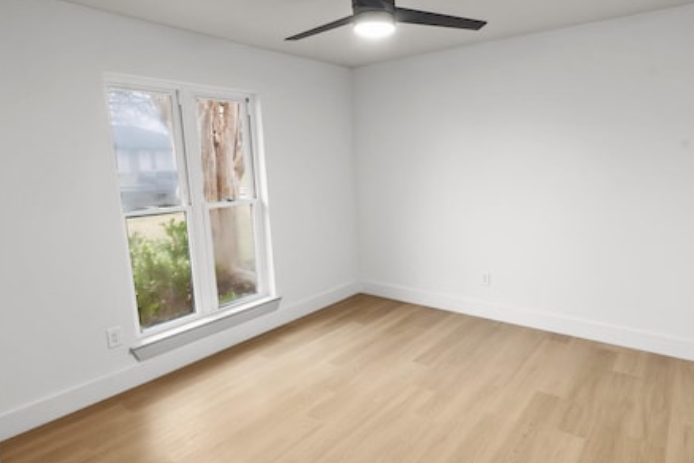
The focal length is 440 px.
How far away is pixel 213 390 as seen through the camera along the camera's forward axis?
2.97m

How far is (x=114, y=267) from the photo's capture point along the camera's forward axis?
2995 mm

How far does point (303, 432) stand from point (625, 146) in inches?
112

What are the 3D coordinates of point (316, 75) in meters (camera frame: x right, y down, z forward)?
(-0.26, -1.45, 4.19)

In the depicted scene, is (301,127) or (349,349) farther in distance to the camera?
(301,127)

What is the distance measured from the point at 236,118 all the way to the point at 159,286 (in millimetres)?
1450

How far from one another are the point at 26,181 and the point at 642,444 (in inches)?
140

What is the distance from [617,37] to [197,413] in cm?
370

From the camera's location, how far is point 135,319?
311cm

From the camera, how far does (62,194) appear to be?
2754 mm

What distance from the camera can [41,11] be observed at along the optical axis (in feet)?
8.57

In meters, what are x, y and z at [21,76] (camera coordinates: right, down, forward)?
(-1.70, -0.82, 2.58)

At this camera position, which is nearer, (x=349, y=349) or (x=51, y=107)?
(x=51, y=107)

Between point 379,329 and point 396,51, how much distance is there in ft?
7.99

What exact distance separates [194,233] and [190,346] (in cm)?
83

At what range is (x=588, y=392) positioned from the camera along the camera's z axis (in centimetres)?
256

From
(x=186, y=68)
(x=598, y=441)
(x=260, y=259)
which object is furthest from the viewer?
(x=260, y=259)

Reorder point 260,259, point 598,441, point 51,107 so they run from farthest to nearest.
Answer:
point 260,259, point 51,107, point 598,441

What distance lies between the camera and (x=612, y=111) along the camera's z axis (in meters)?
2.96

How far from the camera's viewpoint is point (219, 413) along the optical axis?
2711 mm

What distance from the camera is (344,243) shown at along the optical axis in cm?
467

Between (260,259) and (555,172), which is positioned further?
(260,259)

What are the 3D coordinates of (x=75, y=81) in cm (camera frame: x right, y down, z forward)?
(-154, -86, 276)
